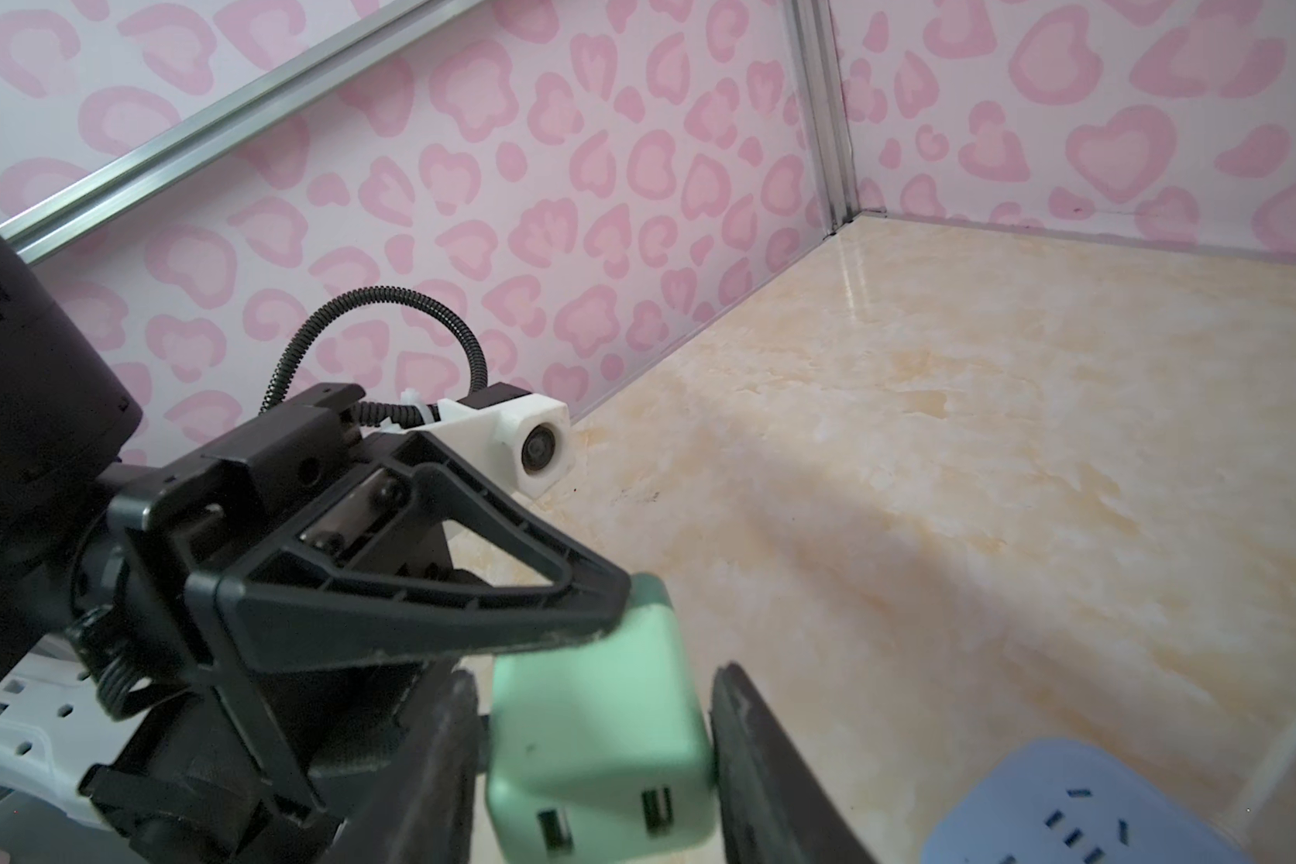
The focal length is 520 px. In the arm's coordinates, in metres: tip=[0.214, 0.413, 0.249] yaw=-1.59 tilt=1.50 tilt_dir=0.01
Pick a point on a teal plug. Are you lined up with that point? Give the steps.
Teal plug: pixel (598, 759)
Where the gripper would land, going straight down: (586, 700)
Offset right in the image ~ 0.002 m
Offset up in the image ~ -0.010 m
Image right, in the arm's axes = (cos(yaw), sin(yaw)) = (cos(-1.59), sin(-1.59)) = (-0.019, -1.000)
Image up, in the arm's axes = (-sin(yaw), cos(yaw)) = (1.000, -0.019)
Move = offset right * image right + offset up * image up = 0.002 * (-0.019, -1.000) + (-0.010) * (1.000, -0.019) = (-0.010, -0.002) m
New position = tip + move = (0.214, 0.413) + (-0.010, -0.002) = (0.204, 0.411) m
Length of the move = sqrt((-0.010)**2 + (-0.002)**2) = 0.010 m
Lined up (within 0.02 m)? 0.010 < 0.02, so yes
